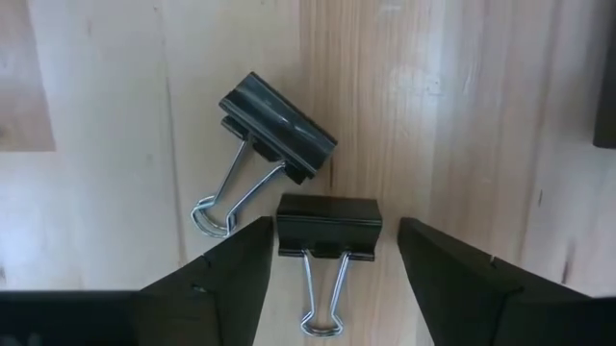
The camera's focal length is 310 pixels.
Is the binder clip at <272, 128> inside 2 cm of the manipulator's finger tips? Write 1 for yes and 0 for no.
0
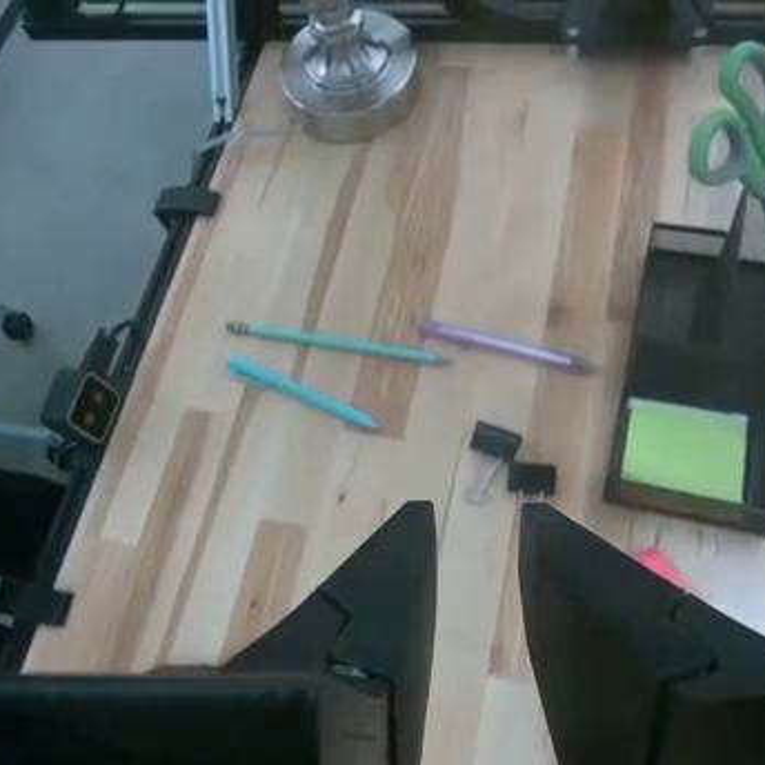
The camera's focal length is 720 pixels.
Is the black organizer at <734, 301> inside 80 cm of the manipulator's finger tips? Write 1 for yes and 0 for no.
1
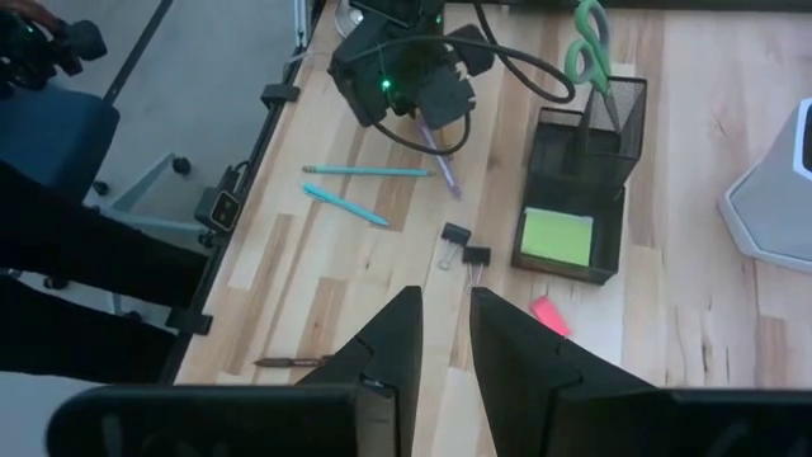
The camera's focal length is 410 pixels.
Is the purple pen at <452, 185> inside 60 cm of the manipulator's finger tips? Write 1 for yes and 0 for no.
1
